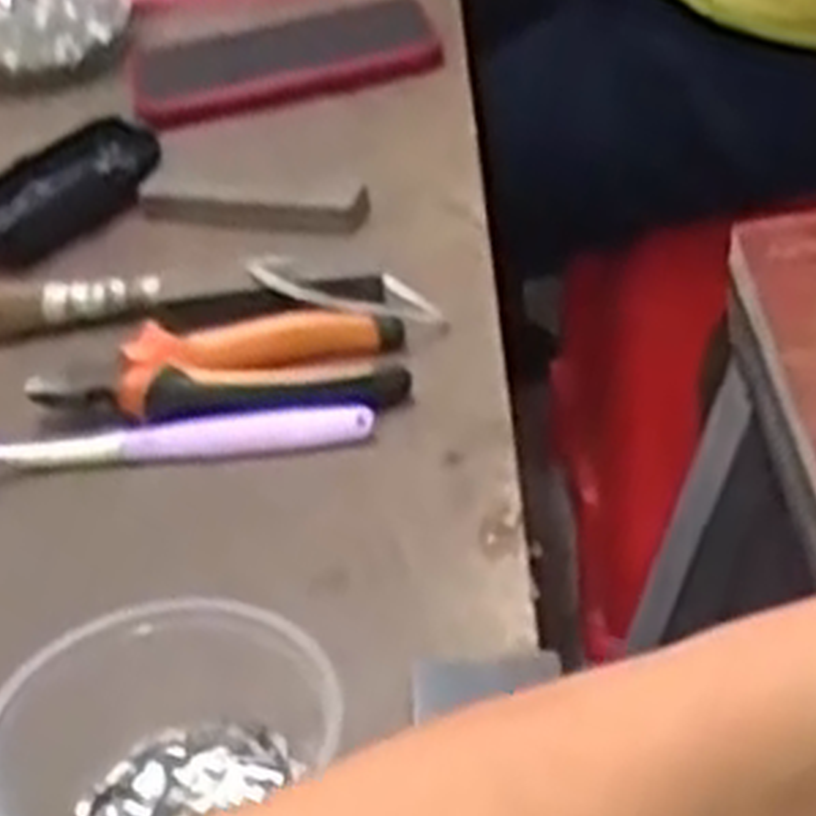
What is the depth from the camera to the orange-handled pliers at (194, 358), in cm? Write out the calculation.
Edge pixels: (29, 385), (410, 373)
Real size across the line of sight ≈ 15.7 cm
Apparent size = √((410 - 29)² + (385 - 373)²) = 381 px
Focal length ≈ 1610 px
Distance = focal length × real size / apparent size = 1610 × 15.7 / 381 = 66.3 cm
